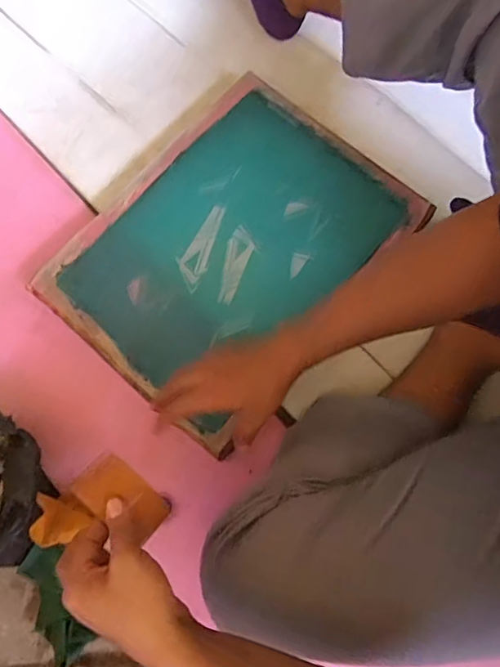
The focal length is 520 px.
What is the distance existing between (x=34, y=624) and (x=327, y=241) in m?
0.599

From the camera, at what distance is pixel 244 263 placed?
0.694m

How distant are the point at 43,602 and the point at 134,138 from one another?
642 millimetres

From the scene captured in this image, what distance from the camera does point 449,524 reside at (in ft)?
1.647

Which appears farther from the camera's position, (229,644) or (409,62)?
(409,62)

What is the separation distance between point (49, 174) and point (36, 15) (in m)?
0.289

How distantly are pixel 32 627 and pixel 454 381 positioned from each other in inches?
23.80

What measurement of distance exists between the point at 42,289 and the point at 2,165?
233mm

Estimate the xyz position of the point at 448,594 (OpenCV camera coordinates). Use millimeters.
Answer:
(184, 242, 482)

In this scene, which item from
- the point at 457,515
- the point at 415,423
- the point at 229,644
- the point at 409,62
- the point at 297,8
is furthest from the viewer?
the point at 297,8

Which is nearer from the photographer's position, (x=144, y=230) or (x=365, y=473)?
(x=365, y=473)

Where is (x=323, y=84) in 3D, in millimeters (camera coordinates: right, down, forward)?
(106, -362, 756)

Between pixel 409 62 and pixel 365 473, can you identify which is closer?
pixel 365 473

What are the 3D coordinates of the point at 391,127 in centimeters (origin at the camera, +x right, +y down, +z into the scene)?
(20.2, -29.3, 74.1)

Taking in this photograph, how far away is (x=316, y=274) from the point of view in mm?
690

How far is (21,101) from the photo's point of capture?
80.5 cm

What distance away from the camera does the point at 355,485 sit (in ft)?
1.755

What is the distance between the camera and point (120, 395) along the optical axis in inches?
27.30

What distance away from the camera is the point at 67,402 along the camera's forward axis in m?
0.692

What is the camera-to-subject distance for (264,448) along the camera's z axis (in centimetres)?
66.6

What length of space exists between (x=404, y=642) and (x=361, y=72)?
0.681 meters

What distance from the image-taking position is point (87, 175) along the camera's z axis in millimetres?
775

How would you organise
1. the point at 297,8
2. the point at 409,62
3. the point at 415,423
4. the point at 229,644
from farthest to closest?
the point at 297,8 → the point at 409,62 → the point at 415,423 → the point at 229,644
